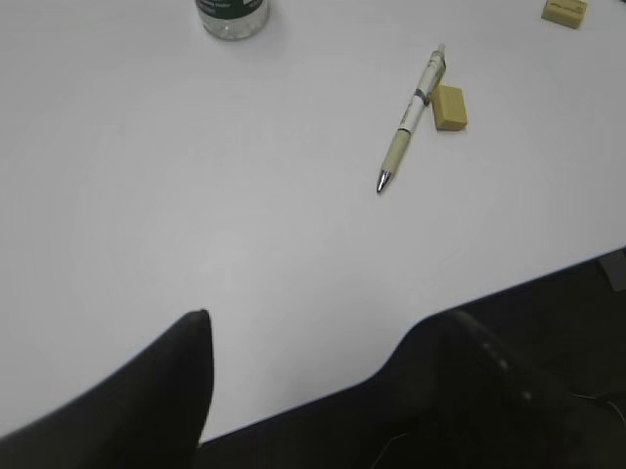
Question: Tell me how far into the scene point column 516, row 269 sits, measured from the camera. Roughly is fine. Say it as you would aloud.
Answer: thirty-three centimetres

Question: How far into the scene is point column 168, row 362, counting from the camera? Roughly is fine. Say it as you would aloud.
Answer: nine centimetres

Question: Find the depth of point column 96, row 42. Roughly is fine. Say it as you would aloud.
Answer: forty centimetres

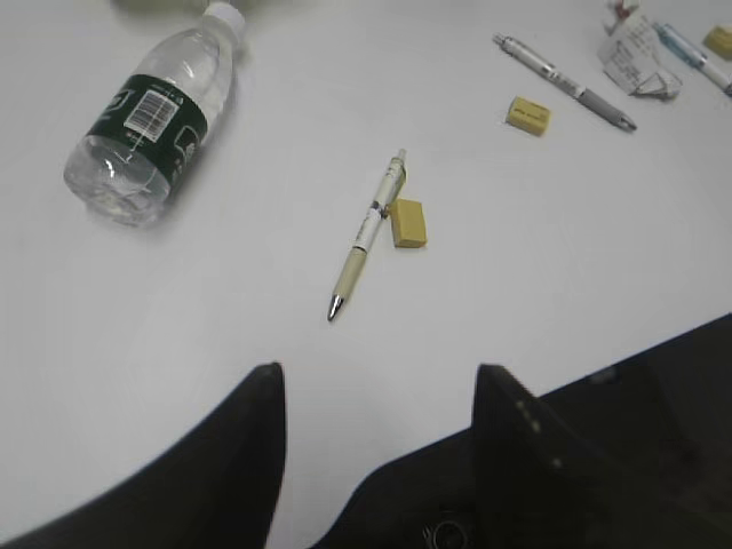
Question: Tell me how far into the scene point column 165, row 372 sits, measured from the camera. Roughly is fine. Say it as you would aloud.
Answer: thirty-four centimetres

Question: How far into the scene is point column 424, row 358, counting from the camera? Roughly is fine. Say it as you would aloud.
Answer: thirty-seven centimetres

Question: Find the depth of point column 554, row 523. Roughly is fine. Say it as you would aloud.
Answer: seven centimetres

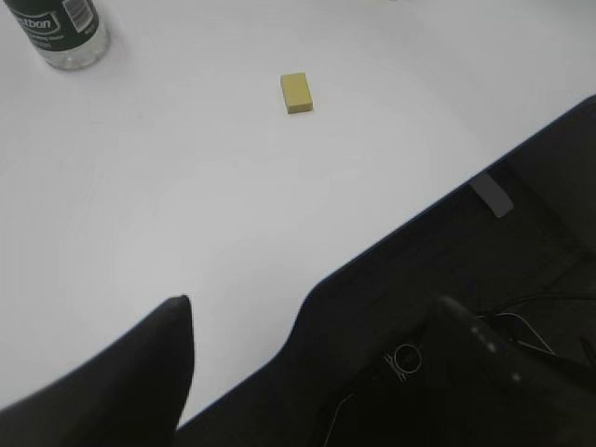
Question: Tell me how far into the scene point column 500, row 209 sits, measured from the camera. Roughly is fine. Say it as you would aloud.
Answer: one hundred eight centimetres

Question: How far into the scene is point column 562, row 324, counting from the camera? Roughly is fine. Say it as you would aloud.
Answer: ninety-five centimetres

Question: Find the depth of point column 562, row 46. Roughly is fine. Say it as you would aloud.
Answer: forty-two centimetres

